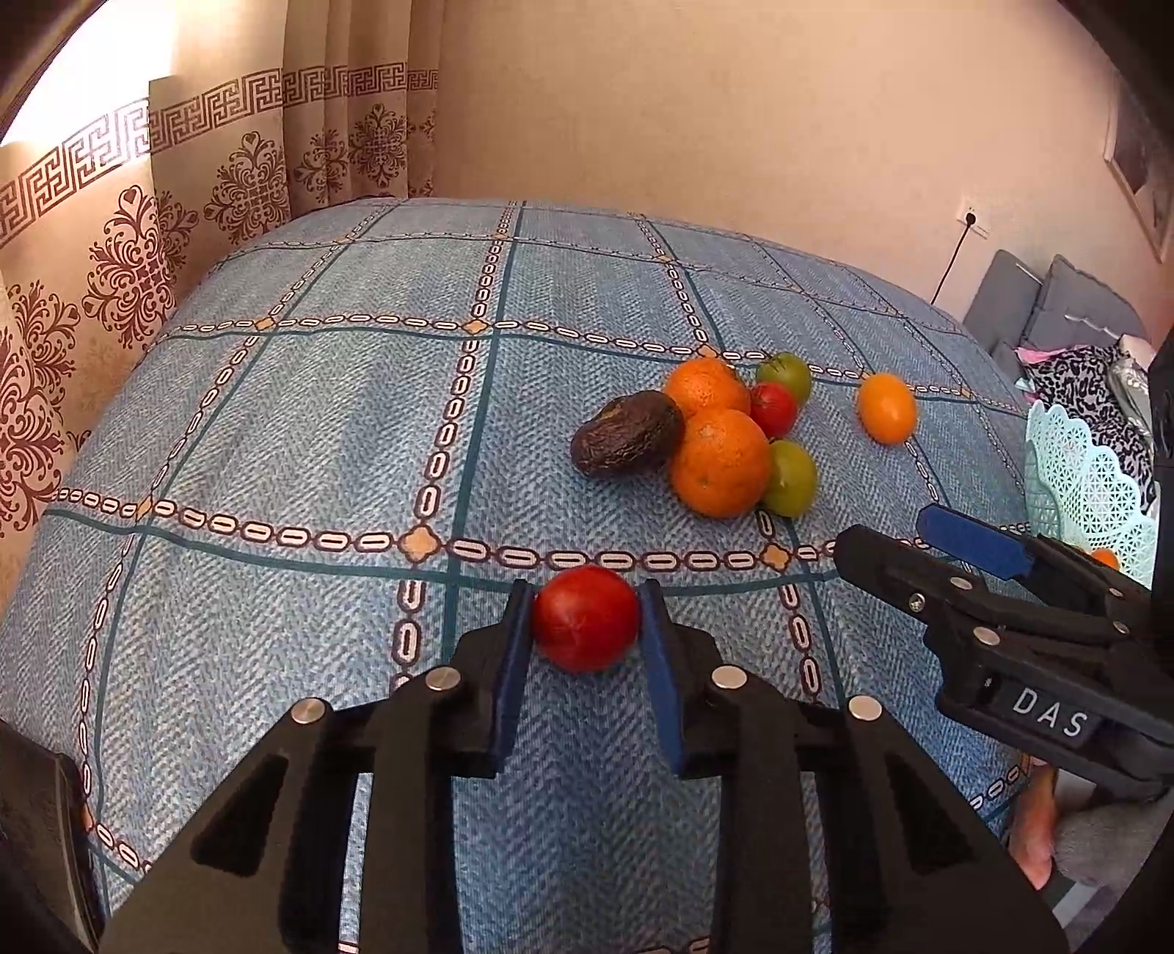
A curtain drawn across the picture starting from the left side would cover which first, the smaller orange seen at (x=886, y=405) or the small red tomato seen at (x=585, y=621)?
the small red tomato
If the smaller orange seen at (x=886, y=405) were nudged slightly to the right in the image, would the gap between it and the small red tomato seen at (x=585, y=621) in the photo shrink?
no
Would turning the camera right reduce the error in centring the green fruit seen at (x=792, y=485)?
yes
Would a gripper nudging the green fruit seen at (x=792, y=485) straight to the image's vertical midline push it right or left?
left
